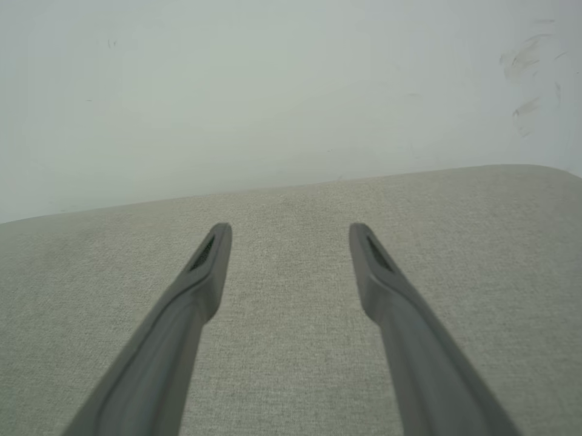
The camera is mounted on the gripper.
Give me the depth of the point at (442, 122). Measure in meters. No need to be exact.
The point at (442, 122) sits about 0.56m away.
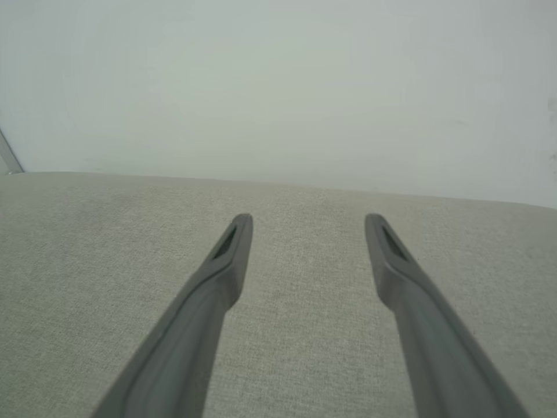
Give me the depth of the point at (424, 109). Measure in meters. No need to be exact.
The point at (424, 109) sits about 0.51m away.
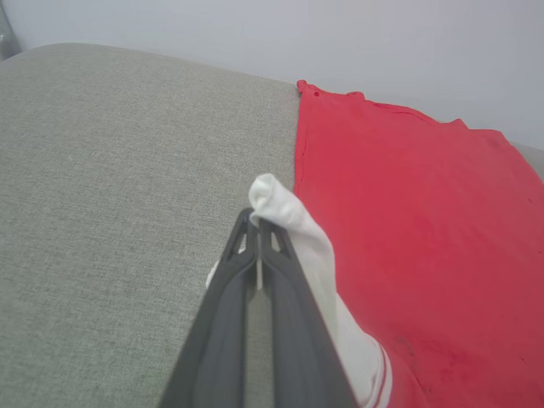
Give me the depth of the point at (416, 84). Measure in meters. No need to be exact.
The point at (416, 84) sits about 0.58m away.
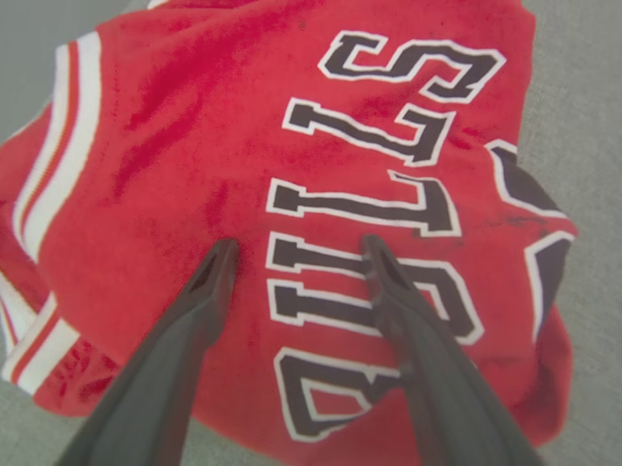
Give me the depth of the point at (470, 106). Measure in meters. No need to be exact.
The point at (470, 106) sits about 0.14m away.
